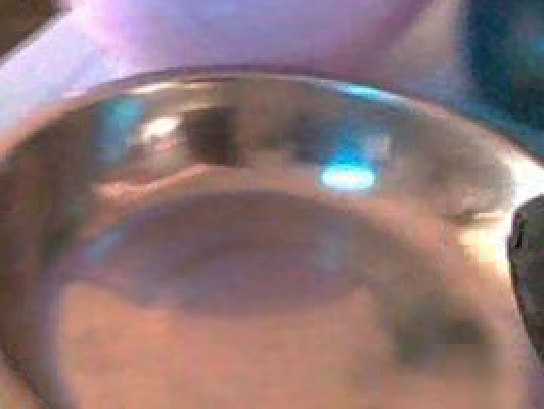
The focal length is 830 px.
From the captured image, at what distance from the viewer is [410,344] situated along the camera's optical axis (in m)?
0.188

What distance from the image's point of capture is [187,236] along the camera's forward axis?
0.673 ft

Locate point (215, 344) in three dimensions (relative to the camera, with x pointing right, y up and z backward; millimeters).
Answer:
(-13, -31, -184)

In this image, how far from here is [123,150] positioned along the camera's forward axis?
204 millimetres

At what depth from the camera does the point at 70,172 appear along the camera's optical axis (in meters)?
0.193

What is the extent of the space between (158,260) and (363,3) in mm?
84

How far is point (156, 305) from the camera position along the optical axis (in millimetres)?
189

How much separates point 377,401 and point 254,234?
5.4cm

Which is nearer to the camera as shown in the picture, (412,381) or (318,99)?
(412,381)

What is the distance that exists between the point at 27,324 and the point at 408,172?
0.336 feet

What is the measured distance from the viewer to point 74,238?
0.193m

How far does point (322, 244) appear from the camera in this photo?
0.210 metres

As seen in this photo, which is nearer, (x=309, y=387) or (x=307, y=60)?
(x=309, y=387)

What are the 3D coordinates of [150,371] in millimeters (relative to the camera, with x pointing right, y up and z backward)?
(-26, -35, -174)

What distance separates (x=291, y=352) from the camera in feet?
0.607

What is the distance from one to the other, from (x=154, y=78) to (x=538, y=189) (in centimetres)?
9.6

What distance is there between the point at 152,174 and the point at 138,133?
0.037ft

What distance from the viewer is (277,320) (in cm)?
19.2

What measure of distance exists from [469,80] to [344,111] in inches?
3.08

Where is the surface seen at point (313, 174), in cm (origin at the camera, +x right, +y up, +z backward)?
(1.0, 0.8, -22.0)
